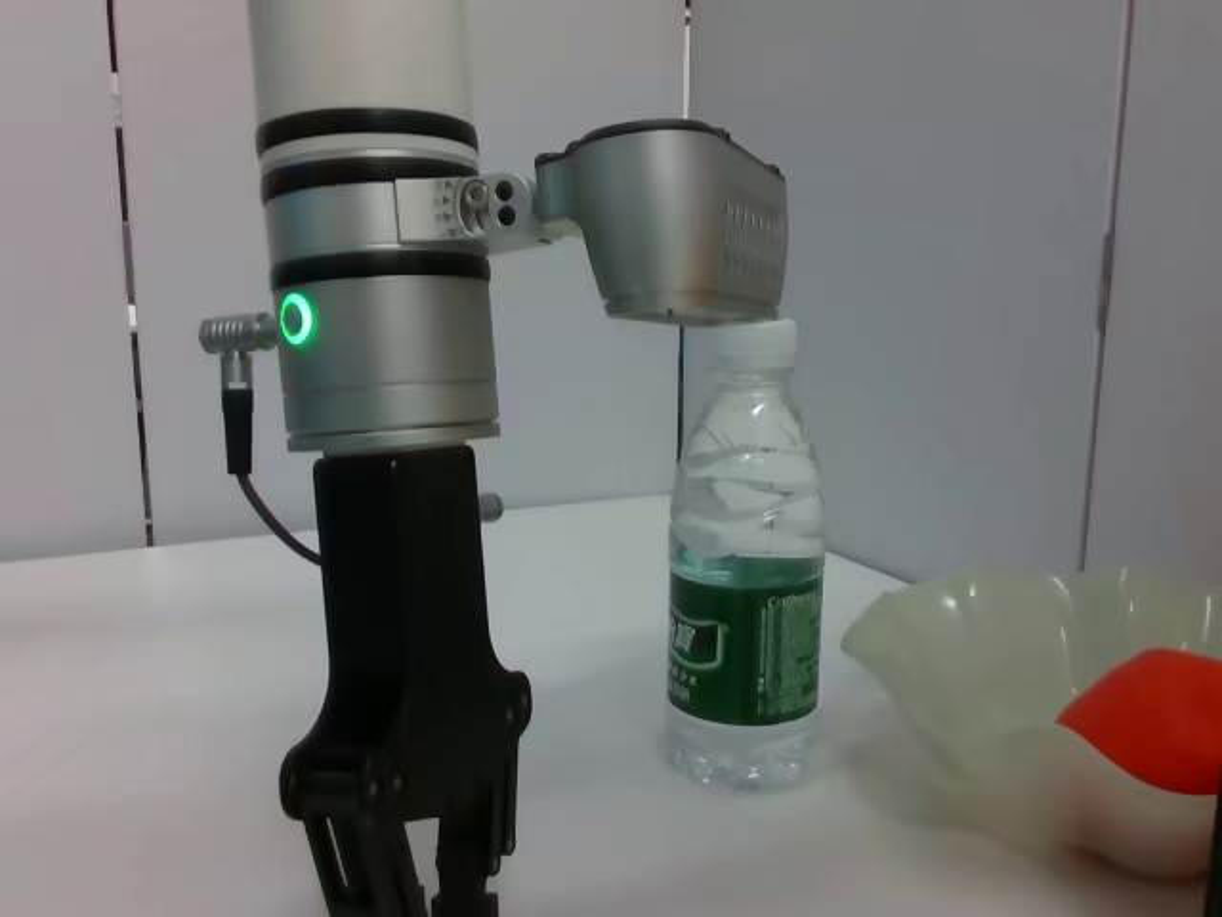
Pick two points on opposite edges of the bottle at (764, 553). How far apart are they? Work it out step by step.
Real size: about 5.6 cm
Edges: (670, 552), (823, 555)
Size in pixels = sqrt((823 - 670)^2 + (555 - 552)^2) = 153 px
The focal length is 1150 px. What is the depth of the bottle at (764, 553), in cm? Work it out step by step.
Distance from the camera = focal length * real size / size in pixels = 1150 * 5.6 / 153 = 42.1 cm
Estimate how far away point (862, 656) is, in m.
0.45
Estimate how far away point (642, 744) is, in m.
0.48
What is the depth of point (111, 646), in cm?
59.0
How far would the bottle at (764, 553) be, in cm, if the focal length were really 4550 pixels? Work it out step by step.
Distance from the camera = focal length * real size / size in pixels = 4550 * 5.6 / 153 = 166.5 cm
